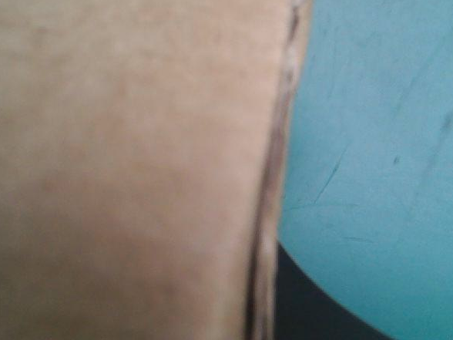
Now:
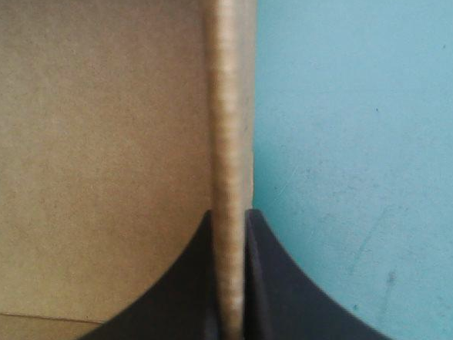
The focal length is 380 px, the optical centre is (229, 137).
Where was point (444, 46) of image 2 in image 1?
out of view
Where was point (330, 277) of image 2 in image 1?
[366, 121]
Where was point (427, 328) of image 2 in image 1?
out of view
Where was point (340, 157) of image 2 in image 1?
out of view
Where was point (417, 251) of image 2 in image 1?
out of view
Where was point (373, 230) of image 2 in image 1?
[434, 56]
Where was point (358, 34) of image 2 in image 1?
out of view
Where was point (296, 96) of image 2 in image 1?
out of view
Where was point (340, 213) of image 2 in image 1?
[390, 32]
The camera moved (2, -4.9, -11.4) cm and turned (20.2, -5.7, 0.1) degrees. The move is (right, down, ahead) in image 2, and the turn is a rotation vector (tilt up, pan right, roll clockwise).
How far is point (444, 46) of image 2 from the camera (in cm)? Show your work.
Same point in image 1: out of view, so can't triangulate
Estimated depth ≈ 35.9 cm
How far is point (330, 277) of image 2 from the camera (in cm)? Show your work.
Same point in image 1: (366, 121)
Lens distortion: small
Corrected for the turn = (366, 121) rotated by (-20.2, 5.7, -0.1) degrees = (419, 261)
Shift in x = 419 - 330 = 89 px
Pixels from centre = 419 - 229 = 190 px
Depth = (focal length · move right - pixels from centre · move ahead) / shift = (380 · 2 - 190 · (-11.4)) / 89 = (760 - (-2166)) / 89 = 2926 / 89 = 32.9 cm
